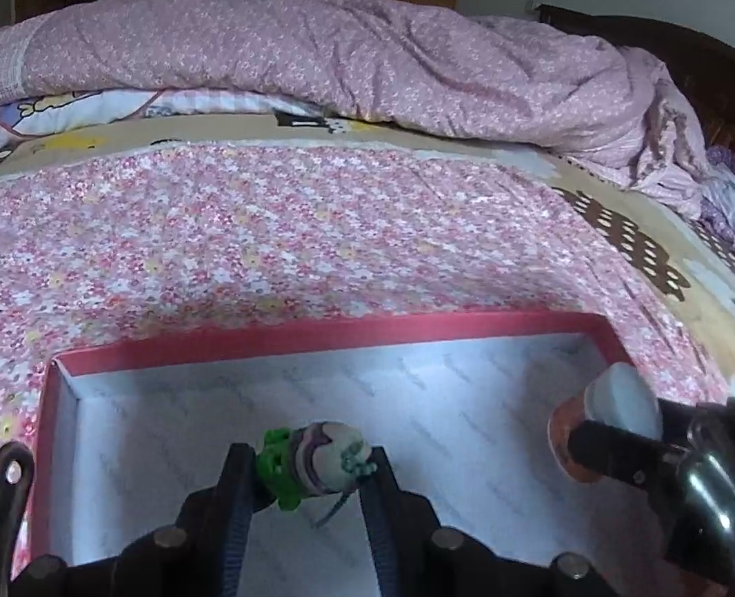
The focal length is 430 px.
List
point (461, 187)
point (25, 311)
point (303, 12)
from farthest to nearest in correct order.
1. point (303, 12)
2. point (461, 187)
3. point (25, 311)

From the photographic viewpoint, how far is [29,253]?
0.23 m

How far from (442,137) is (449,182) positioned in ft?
0.77

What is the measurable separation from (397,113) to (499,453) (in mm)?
545

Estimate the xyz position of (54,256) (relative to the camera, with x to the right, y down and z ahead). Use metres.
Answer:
(-0.212, -0.036, 0.232)

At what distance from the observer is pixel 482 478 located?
6.77 inches

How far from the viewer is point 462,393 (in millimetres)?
200

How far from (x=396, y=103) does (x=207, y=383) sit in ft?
1.81

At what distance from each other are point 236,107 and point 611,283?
1.777 feet

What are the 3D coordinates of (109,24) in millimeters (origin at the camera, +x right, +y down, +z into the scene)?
(-354, -429, 445)

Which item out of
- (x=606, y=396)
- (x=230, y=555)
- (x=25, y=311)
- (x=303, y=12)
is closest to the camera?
(x=230, y=555)

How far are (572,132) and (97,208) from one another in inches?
27.38

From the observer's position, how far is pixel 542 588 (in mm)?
62

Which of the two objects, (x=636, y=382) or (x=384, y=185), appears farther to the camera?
(x=384, y=185)

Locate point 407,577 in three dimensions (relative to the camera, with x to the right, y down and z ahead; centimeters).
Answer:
(0.9, 5.1, 6.6)

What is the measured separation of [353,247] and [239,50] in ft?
1.35

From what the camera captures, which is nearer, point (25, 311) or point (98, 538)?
point (98, 538)

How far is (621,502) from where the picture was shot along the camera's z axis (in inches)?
7.10

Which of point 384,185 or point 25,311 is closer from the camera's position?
point 25,311

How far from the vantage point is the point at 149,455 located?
140 millimetres

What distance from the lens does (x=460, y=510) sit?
0.16 m

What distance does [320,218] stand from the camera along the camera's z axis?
338mm

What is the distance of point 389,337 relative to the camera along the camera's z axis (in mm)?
187
